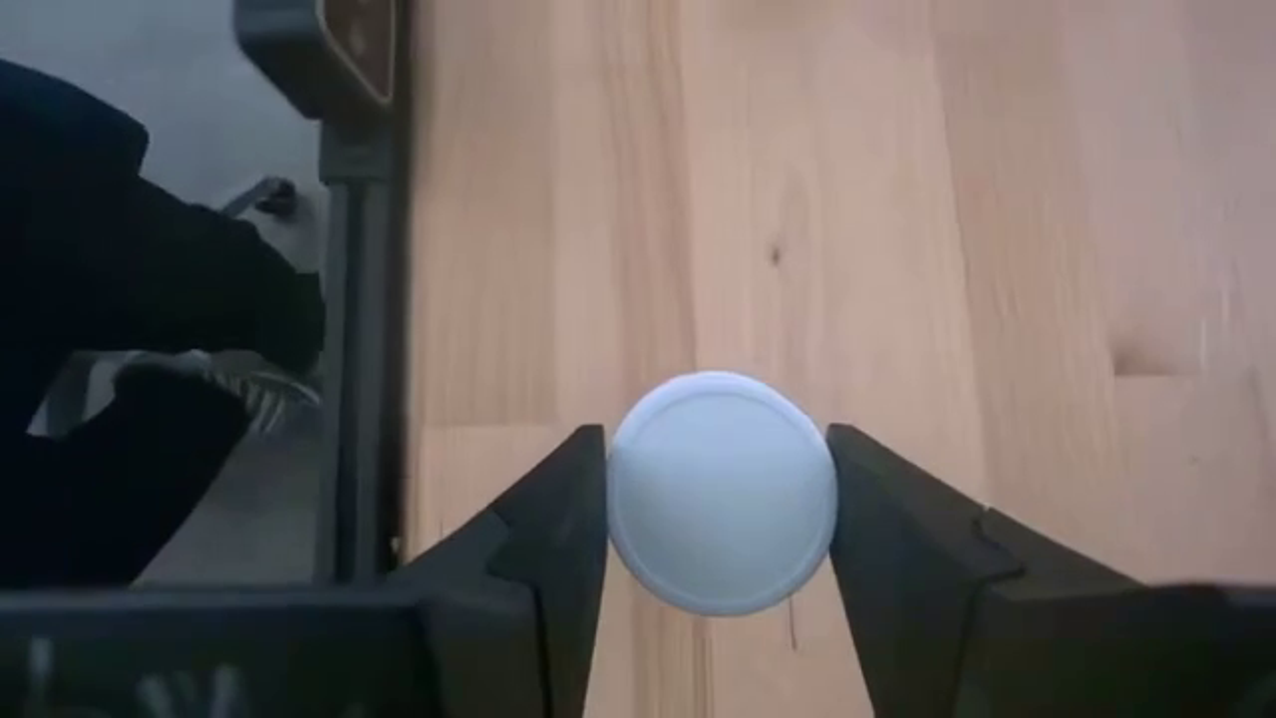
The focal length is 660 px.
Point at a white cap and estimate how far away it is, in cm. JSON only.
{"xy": [720, 461], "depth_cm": 10.3}
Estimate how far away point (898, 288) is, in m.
0.227
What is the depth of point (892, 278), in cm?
22.7
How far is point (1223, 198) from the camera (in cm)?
23.4
